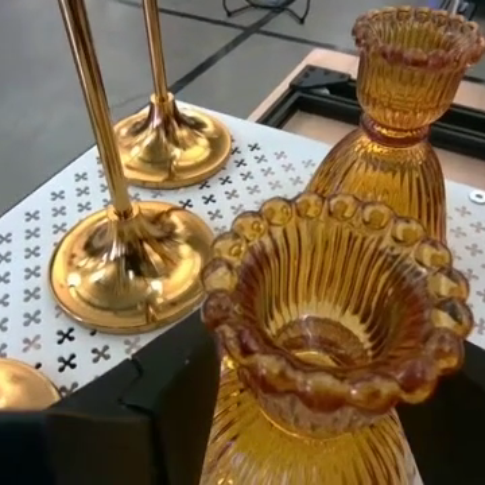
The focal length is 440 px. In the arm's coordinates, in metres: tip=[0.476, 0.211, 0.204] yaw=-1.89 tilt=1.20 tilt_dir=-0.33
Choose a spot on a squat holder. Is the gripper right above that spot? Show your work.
Squat holder: pixel (333, 322)
Going straight down, the gripper lands at: (303, 323)
Offset right in the picture ≈ 0.004 m
Offset up in the picture ≈ -0.012 m
Picture right, in the arm's axes = (cos(yaw), sin(yaw)) = (cos(-1.89), sin(-1.89)) = (-0.314, -0.949)
Picture up, in the arm's axes = (-sin(yaw), cos(yaw)) = (0.949, -0.314)
Move = offset right × picture right + offset up × picture up = 0.004 × (-0.314, -0.949) + (-0.012) × (0.949, -0.314) = (-0.013, 0.000) m
New position = tip + move = (0.476, 0.211) + (-0.013, 0.000) = (0.463, 0.211) m
Distance to move = √((-0.013)² + 0.000²) = 0.013 m
Lined up (within 0.02 m)? 0.013 < 0.02, so yes
